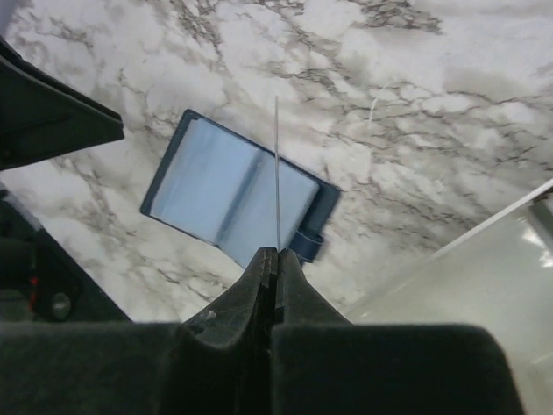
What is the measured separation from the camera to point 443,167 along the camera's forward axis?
0.28 metres

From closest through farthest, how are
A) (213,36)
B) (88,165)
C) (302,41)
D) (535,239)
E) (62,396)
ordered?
(62,396) → (535,239) → (302,41) → (213,36) → (88,165)

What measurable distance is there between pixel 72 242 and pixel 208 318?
1.450 feet

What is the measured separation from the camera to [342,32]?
318 millimetres

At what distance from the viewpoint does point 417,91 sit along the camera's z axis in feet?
0.94

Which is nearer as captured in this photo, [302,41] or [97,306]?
[302,41]

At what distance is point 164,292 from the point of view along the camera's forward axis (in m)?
0.39

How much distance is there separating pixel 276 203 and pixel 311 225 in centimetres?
3.5

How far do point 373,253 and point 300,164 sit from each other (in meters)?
0.10

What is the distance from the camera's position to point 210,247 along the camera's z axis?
0.37 metres

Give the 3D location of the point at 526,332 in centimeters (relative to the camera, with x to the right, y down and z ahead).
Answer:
(16.6, 8.3, 24.3)

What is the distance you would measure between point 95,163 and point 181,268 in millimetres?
174

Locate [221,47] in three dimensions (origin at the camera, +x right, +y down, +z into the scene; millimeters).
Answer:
(-54, -157, 375)

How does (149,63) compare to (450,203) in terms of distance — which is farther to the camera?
(149,63)

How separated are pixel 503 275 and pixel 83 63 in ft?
1.63

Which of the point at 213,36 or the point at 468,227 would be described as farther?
the point at 213,36

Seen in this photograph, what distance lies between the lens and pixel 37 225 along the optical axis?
492mm

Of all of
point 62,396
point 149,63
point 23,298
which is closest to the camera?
point 62,396

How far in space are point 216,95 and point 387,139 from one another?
6.92 inches

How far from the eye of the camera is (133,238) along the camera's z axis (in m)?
0.41

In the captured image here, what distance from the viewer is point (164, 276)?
39.2 centimetres

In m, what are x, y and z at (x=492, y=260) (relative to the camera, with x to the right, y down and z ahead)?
(0.150, 0.036, 0.256)

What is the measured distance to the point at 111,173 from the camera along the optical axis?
43.4 cm
